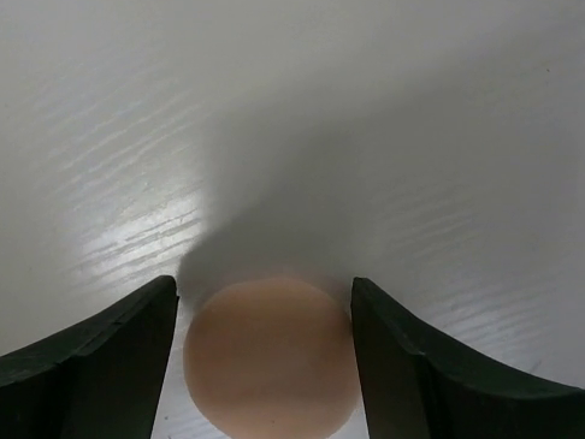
<question>Find the distance between the spot at pixel [340, 106] and the camera. [cm] Leave out the unit.</question>
<answer>14.0</answer>
<question>Is the spot at pixel [171, 93] at a shallower depth than the spot at pixel [82, 407]?</question>
<answer>No.</answer>
<question>How far into the scene is the spot at pixel [329, 330], counting from the camera, in cm? Leave out the unit.</question>
<answer>14.3</answer>
<question>What's the camera's distance to the spot at pixel [492, 253], in cm? Leave out the unit.</question>
<answer>14.5</answer>
